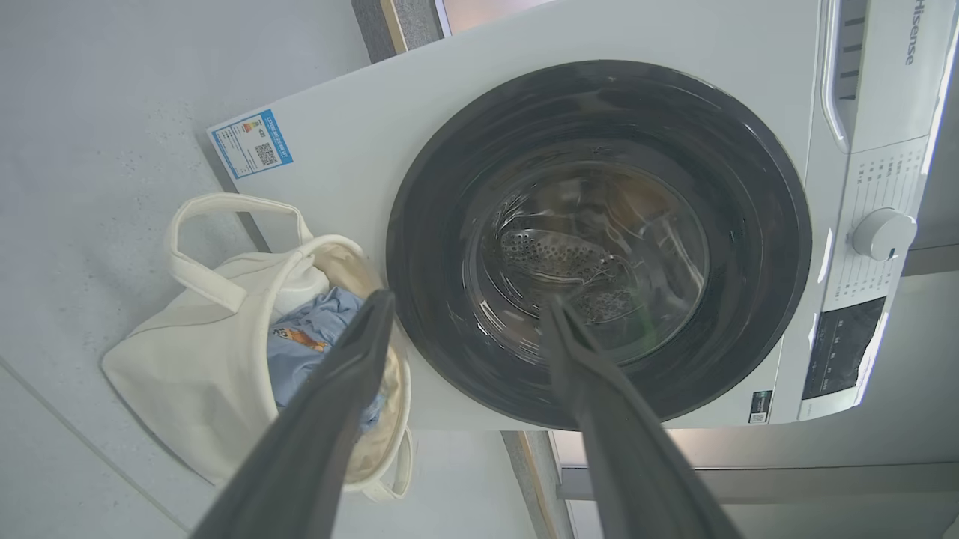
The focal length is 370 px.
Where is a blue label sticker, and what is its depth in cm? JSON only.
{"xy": [255, 152], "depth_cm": 45.5}
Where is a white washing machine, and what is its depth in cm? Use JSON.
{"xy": [647, 158], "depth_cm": 37.5}
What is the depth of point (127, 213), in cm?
38.5
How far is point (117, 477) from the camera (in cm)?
35.4
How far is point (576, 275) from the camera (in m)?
0.496
